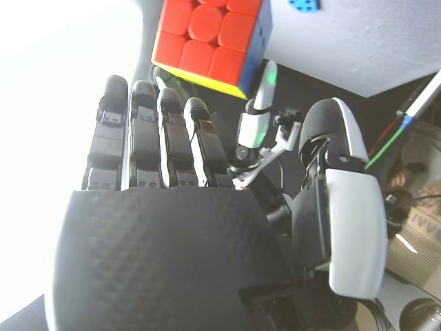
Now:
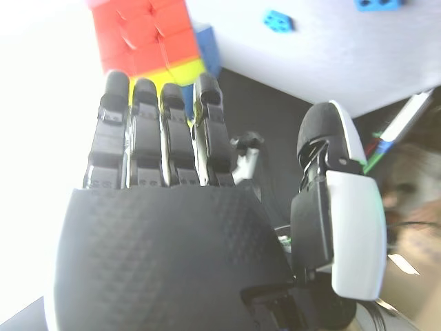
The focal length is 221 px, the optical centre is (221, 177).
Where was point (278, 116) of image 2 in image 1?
[292, 96]
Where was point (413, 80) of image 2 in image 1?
[435, 57]
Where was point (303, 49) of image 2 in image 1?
[326, 27]
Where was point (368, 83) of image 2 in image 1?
[388, 61]
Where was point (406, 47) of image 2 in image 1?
[432, 25]
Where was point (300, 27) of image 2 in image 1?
[326, 6]
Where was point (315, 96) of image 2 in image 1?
[334, 76]
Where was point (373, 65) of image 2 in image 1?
[397, 43]
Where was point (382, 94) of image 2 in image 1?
[401, 72]
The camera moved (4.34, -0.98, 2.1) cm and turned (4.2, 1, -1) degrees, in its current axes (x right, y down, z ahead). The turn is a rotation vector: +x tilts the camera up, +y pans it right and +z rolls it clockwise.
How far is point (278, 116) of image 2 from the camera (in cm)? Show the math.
Match in image 1: (292, 96)
Lens distortion: small
Without the rotation = (292, 96) rotated by (-4.2, -1, 1) degrees = (287, 115)
Disparity in x = 287 - 278 = 9 px, too small to triangulate
Depth ≈ 76.4 cm
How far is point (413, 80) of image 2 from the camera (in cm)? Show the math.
Match in image 1: (435, 57)
Lens distortion: too large to triangulate
Depth ≈ 34.7 cm
